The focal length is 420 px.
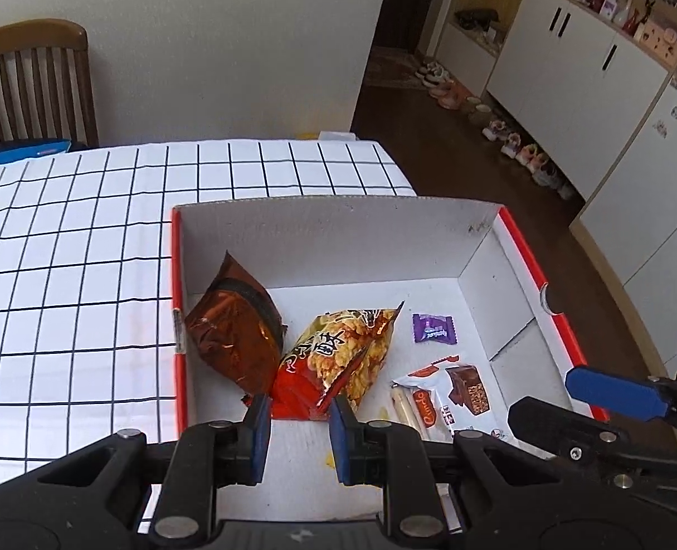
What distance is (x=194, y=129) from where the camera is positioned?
1.143m

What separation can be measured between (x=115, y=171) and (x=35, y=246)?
0.130 meters

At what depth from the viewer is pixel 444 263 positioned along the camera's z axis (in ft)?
1.304

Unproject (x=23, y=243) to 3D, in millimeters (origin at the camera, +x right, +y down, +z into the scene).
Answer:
(-319, -39, 337)

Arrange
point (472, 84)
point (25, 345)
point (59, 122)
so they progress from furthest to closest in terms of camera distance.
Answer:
point (472, 84) > point (59, 122) > point (25, 345)

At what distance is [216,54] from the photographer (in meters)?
0.980

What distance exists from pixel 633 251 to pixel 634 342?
399 mm

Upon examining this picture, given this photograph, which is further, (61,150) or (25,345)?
(61,150)

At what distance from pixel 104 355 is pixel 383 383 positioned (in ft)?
0.757

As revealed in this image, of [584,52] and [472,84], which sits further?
[472,84]

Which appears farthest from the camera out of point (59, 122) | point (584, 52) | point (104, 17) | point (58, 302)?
point (584, 52)

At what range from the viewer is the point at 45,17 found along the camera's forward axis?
692 mm

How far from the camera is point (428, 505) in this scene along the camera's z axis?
6.5 cm

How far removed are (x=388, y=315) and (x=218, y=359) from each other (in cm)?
12.1

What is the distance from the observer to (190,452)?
0.265 feet

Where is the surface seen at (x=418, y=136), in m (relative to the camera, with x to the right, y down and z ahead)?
(0.418, -0.711, 2.032)

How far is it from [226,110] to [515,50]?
1.700 metres

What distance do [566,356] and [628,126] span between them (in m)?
1.716

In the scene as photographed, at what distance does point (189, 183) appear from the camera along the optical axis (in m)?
0.431

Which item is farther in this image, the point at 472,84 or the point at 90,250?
the point at 472,84

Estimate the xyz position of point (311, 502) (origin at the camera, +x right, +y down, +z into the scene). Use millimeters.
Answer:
(-17, 160, 262)

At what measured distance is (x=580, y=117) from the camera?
64.43 inches

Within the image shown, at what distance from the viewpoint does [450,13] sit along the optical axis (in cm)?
237.3
